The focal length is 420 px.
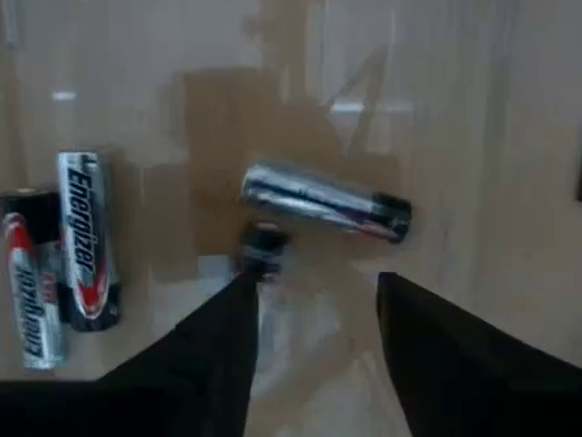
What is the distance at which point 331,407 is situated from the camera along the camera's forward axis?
152 mm

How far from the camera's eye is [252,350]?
3.67 inches

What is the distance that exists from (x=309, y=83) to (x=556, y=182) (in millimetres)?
92

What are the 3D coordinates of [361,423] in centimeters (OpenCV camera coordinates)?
(2.6, 7.6, 15.6)

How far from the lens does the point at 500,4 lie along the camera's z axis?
0.424 ft

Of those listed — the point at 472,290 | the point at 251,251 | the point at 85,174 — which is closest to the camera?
the point at 85,174

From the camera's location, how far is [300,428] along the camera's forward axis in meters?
0.152

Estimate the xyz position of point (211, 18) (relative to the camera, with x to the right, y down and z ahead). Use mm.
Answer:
(-22, -55, 116)

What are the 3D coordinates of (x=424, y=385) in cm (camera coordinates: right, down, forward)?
(2.5, 3.1, 7.9)

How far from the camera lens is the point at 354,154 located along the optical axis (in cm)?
13.2

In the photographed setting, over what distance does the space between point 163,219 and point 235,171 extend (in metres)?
0.026

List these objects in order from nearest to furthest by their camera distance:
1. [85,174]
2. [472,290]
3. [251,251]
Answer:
[85,174] < [251,251] < [472,290]

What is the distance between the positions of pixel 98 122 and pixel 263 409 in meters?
0.108

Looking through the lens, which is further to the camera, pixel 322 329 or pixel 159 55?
pixel 322 329

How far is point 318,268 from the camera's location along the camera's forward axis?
13.8 centimetres

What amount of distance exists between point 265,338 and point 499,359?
90mm

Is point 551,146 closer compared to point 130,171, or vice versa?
point 130,171

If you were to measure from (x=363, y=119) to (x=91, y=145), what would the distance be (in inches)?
3.16

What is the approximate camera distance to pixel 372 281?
0.468 feet

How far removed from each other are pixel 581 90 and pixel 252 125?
4.28 inches

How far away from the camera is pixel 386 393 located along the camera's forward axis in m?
0.155

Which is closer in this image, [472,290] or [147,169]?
[147,169]

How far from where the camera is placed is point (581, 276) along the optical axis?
15.6 centimetres
